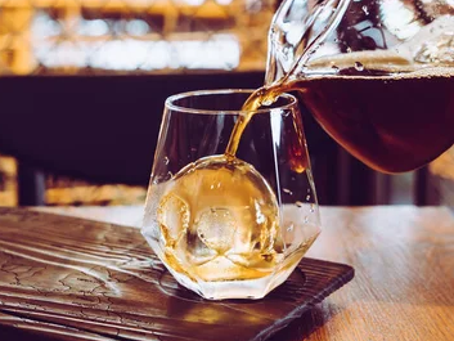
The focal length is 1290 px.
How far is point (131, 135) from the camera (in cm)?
98.4
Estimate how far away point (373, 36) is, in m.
0.648
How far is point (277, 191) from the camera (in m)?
0.595
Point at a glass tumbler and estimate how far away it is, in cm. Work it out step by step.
Location: (229, 196)
Edges: (227, 90), (234, 296)
Size in the image = sqrt((234 - 227)^2 + (296 - 90)^2) = 206 px
Actual size ≈ 9.6 cm
Depth = focal length * actual size / size in the image = 1290 * 9.6 / 206 = 60.1 cm
